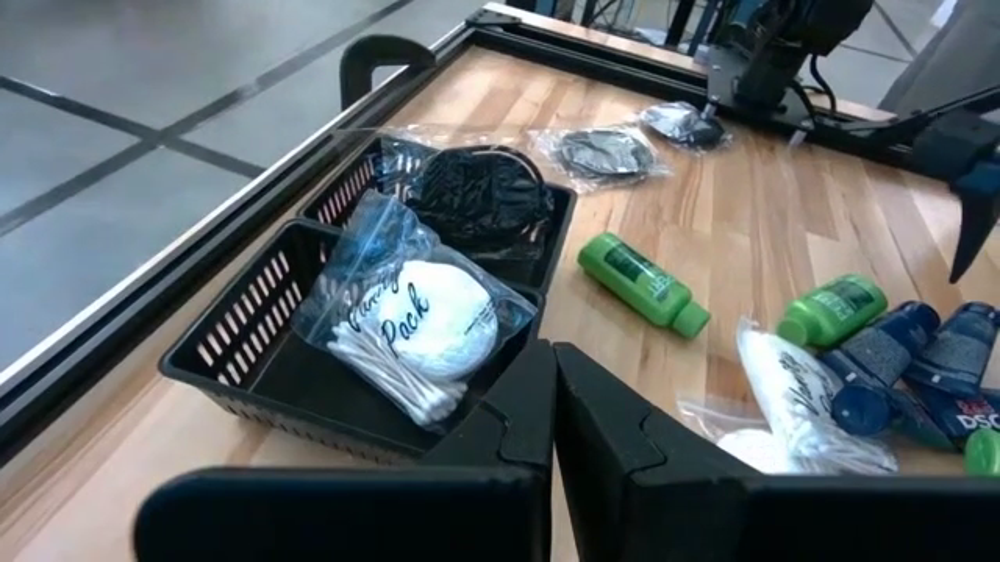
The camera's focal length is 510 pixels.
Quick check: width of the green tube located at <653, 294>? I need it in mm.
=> Around 34 mm
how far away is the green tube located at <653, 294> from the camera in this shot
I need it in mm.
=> Around 353 mm
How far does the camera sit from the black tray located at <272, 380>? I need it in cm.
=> Around 28.5 cm
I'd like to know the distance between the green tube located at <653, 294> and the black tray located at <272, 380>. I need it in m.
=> Around 0.250 m
